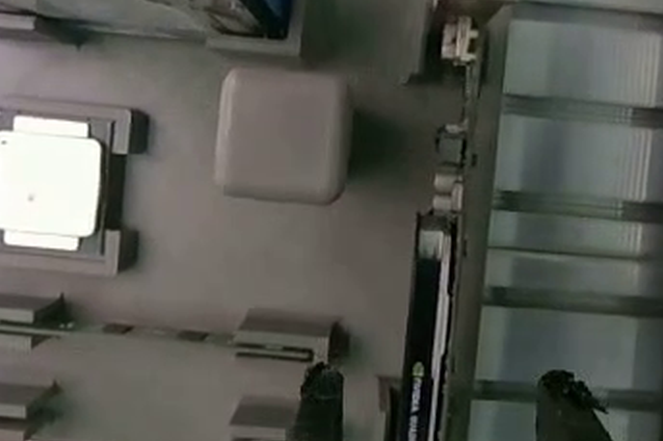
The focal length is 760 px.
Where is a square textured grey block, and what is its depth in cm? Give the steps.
Pixel: (286, 120)
Edges: (219, 129), (350, 141)
Size in the image = √((350 − 219)² + (141 − 129)²) = 132 px
Actual size ≈ 2.9 cm
Distance from the camera = focal length × actual size ÷ size in the image = 760 × 2.9 ÷ 132 = 16.7 cm
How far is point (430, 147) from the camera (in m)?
0.310
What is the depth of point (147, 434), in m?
0.306
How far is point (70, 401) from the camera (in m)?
0.307
